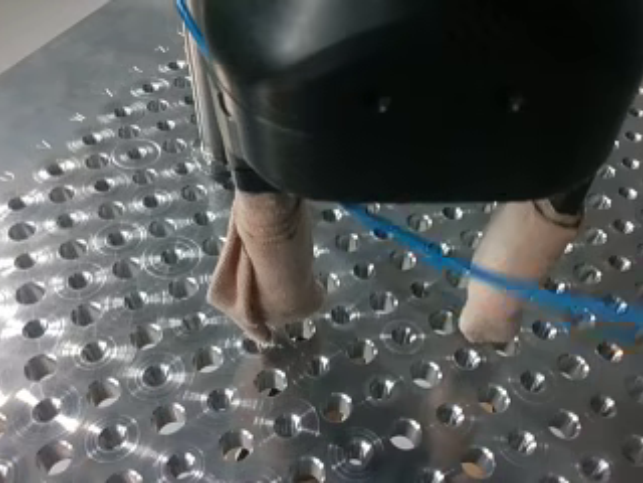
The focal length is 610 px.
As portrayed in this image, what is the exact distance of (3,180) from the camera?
0.749 ft

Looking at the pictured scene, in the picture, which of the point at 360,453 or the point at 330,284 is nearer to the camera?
the point at 360,453

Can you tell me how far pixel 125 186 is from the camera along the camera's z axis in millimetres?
229

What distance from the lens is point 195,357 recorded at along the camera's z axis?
17.9cm

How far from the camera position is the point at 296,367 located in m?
0.177

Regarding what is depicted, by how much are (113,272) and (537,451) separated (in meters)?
0.139

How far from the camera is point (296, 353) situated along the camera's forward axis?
0.180m

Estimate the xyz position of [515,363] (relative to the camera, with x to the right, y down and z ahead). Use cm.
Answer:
(5.8, 3.6, 17.9)

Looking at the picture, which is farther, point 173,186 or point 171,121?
point 171,121

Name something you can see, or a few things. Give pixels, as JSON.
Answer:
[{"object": "cable", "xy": [623, 316]}]

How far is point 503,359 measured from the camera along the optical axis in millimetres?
180

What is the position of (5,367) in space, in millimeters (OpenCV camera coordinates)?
(-88, 35, 175)

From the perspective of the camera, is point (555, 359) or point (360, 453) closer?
point (360, 453)

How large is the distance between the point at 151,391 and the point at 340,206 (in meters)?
0.093

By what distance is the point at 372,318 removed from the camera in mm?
190

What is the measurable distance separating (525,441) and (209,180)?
0.468ft

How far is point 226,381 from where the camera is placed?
17.3 cm

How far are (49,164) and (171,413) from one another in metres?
0.119
